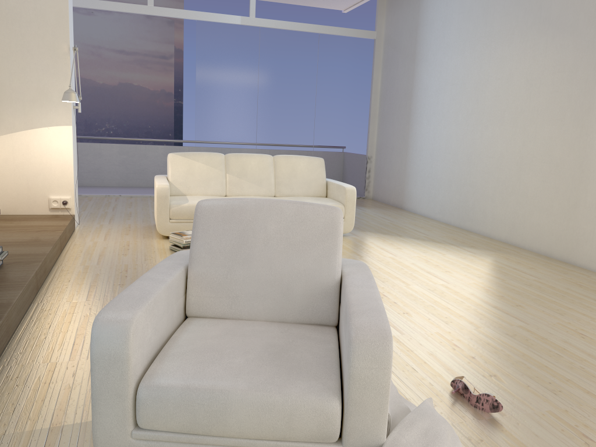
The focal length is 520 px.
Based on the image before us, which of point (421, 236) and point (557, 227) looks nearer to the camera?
point (557, 227)

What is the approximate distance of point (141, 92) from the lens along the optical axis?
1376 centimetres

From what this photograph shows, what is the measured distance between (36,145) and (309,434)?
4778 mm

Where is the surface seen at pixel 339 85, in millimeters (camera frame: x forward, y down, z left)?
(8760, -2336, -706)

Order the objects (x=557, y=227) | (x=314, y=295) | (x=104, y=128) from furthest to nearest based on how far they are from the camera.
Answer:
(x=104, y=128)
(x=557, y=227)
(x=314, y=295)

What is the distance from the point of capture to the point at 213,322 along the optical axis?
205 centimetres

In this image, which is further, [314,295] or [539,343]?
[539,343]

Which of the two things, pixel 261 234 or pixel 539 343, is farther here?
pixel 539 343

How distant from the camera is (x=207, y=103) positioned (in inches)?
322

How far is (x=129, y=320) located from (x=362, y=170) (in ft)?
25.8

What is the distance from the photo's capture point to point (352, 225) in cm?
581

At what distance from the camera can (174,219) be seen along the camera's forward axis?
5228mm

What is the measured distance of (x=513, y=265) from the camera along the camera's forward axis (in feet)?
15.9

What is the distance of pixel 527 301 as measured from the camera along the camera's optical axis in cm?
378

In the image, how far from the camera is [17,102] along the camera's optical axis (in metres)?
5.12

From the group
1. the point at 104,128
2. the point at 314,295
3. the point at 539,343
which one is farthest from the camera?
the point at 104,128

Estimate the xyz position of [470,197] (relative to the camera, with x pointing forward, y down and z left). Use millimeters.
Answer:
(6516, -334, -2179)

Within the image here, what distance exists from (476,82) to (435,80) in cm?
96

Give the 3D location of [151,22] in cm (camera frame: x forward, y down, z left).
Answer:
(1374, -534, 390)

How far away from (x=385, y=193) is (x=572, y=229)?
4.00 m

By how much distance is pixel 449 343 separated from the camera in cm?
294

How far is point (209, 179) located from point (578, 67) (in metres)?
3.90

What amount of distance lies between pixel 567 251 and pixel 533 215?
0.57 metres
